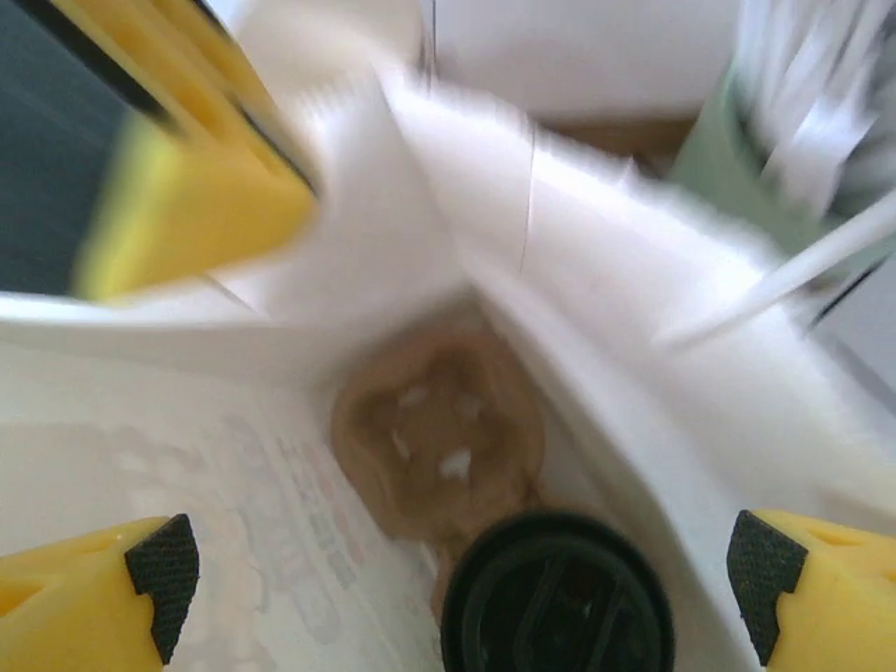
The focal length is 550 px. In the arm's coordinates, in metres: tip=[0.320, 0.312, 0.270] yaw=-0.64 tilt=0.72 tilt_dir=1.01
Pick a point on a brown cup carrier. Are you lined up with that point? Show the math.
Brown cup carrier: pixel (430, 402)
Going straight down, the gripper lands at: (483, 505)
Error right in the picture ≈ -0.028 m
Error up in the picture ≈ 0.055 m
Picture right, in the arm's axes = (cos(yaw), sin(yaw)) = (cos(-0.64), sin(-0.64)) = (0.802, -0.597)
Picture up, in the arm's axes = (-sin(yaw), cos(yaw)) = (0.597, 0.802)
Move = error right × picture right + error up × picture up = -0.028 × (0.802, -0.597) + 0.055 × (0.597, 0.802) = (0.010, 0.061) m
Goal = tip + move = (0.320, 0.312) + (0.010, 0.061) = (0.330, 0.373) m
Length of the move = √(0.010² + 0.061²) = 0.062 m
Lined up (within 0.02 m)? 0.062 ≥ 0.02, so no
